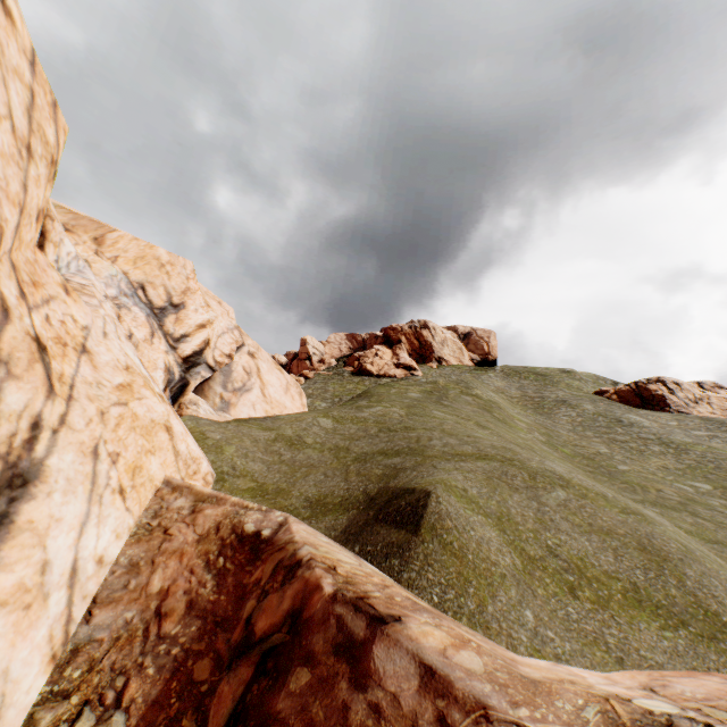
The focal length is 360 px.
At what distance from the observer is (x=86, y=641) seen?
195 inches

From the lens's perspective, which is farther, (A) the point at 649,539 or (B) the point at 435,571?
(A) the point at 649,539

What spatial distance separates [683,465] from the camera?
23.4 metres

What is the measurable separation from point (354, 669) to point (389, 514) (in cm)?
445

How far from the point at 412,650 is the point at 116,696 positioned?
147 inches

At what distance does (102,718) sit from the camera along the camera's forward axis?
4.11m

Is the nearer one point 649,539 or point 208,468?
point 649,539

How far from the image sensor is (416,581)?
5.75 m

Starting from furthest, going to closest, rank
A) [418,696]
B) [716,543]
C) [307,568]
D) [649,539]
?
[716,543] > [649,539] > [307,568] > [418,696]

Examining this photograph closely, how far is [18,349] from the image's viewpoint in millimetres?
4703

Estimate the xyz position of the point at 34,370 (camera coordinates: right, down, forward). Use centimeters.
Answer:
(-452, 10, 500)

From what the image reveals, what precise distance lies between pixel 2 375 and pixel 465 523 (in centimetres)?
745

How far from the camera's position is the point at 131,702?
4.22 metres

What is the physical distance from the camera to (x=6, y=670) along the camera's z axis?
405cm

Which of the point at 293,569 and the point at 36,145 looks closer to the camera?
the point at 293,569

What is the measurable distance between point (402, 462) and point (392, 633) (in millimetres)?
7826

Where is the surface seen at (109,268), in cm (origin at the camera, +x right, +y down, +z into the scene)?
(-871, -325, 1247)

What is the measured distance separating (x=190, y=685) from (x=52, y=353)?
5.06 metres

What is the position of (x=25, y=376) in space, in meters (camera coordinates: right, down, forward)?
(-4.49, 0.17, 4.83)

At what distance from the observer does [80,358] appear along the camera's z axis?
6.57 metres

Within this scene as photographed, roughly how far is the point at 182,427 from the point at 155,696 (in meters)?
6.64

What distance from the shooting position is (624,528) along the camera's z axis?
8094mm

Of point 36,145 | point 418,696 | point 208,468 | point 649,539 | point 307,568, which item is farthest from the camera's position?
point 208,468
